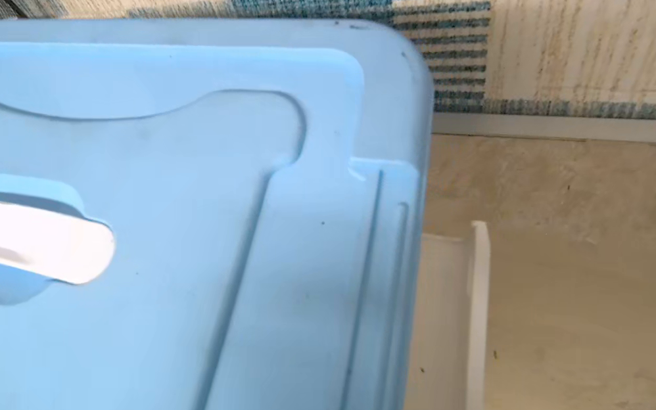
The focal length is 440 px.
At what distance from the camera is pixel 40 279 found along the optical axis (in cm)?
17.4

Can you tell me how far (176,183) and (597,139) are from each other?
32.0 cm

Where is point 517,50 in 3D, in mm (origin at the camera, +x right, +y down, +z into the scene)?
(139, -109, 366)

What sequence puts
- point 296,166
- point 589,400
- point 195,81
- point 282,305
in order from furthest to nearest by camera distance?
point 589,400 > point 195,81 > point 296,166 > point 282,305

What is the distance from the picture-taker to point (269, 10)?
0.392m

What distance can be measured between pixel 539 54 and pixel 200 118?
277 mm

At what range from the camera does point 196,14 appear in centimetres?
41.4

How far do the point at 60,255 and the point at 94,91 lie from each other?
0.294 feet

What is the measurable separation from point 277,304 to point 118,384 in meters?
0.065

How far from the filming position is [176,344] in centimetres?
15.7

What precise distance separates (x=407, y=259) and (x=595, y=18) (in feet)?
0.852

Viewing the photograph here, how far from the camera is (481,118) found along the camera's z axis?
41.0 centimetres

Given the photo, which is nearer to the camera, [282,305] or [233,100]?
[282,305]

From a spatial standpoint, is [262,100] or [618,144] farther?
[618,144]

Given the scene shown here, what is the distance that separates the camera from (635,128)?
0.372m

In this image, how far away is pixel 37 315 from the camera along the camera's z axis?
16.6 centimetres

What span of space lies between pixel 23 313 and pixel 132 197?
0.209 ft

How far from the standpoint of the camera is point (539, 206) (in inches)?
13.51

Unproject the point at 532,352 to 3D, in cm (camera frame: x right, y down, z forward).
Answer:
(12.1, 8.5, 29.6)

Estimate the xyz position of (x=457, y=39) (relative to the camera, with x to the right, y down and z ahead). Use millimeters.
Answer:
(97, -121, 372)

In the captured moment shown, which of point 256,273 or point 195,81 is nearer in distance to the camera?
point 256,273

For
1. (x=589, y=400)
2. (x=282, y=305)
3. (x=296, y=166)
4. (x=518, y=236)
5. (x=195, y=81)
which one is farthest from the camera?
(x=518, y=236)

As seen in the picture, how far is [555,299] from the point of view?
0.310 metres
